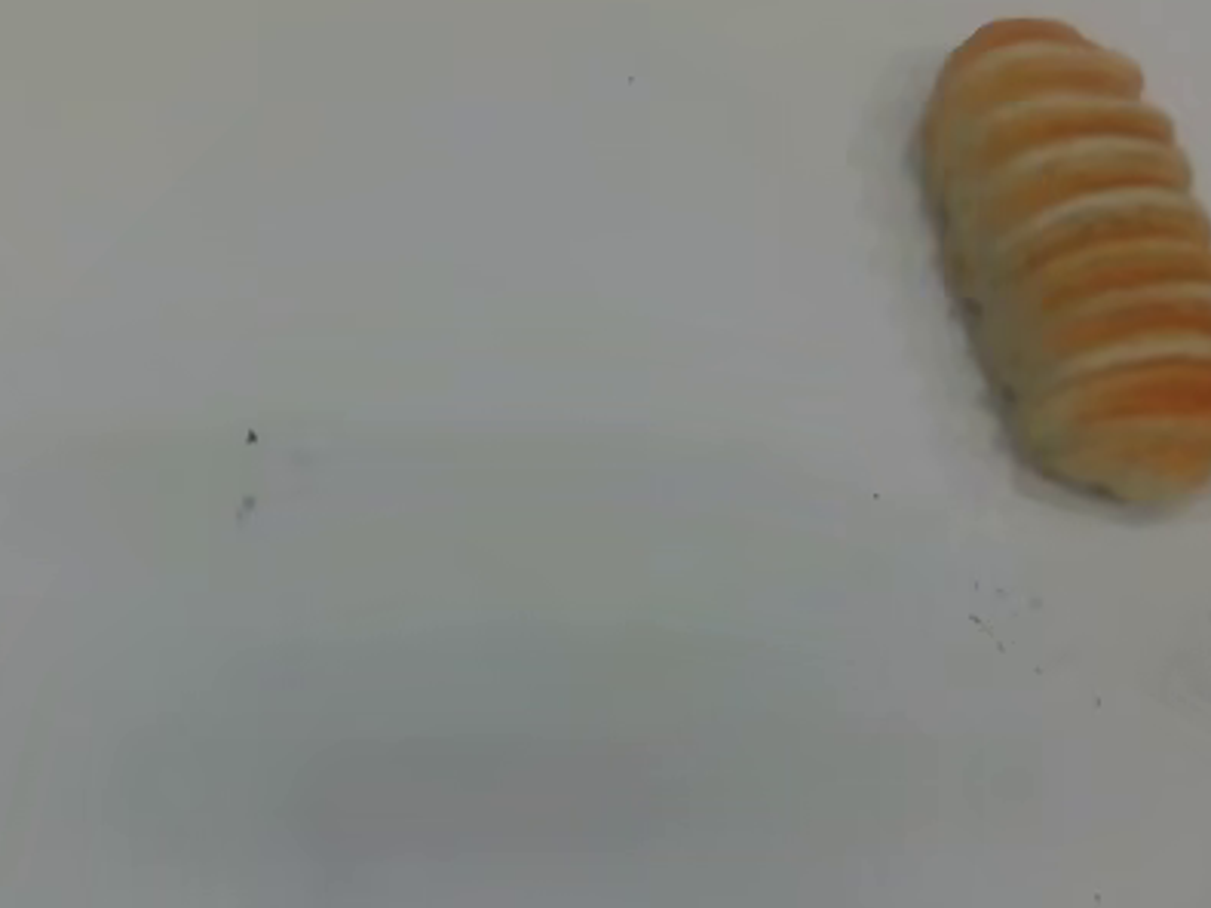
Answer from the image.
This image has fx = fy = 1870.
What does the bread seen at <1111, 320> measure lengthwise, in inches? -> approx. 5.2in
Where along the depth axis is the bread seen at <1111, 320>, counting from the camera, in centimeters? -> approx. 44.5cm
